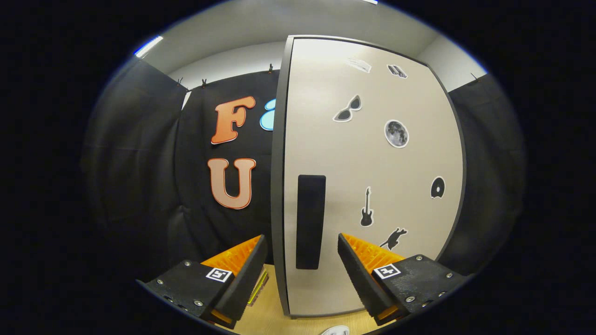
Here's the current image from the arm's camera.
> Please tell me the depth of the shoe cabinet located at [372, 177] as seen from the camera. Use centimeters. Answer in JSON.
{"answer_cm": 18.2}
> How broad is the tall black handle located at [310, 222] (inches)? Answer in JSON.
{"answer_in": 1.2}
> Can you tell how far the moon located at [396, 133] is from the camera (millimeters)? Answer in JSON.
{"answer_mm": 181}
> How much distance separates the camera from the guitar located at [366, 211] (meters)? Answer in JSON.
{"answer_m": 0.183}
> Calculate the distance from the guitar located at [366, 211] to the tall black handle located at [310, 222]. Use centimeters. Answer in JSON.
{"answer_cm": 7.6}
